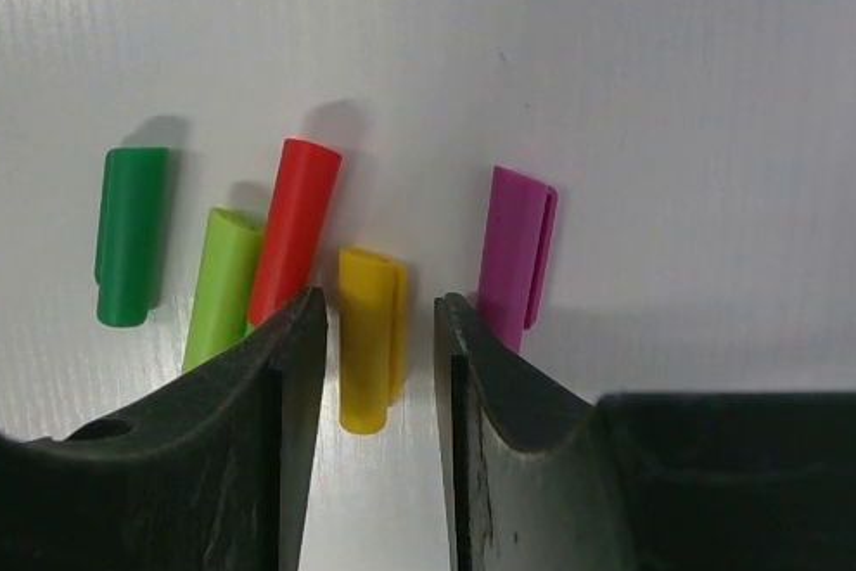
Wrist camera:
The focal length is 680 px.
Input: If things can only be pushed leftward in the camera's view, which of the yellow cap located at 370,333 or the dark green cap located at 130,236 should be pushed to widen the gap between them?
Output: The dark green cap.
Input: If this photo were rotated 90 degrees counterclockwise, would the dark green cap located at 130,236 end up above or below the yellow cap located at 370,333?
Output: Below.
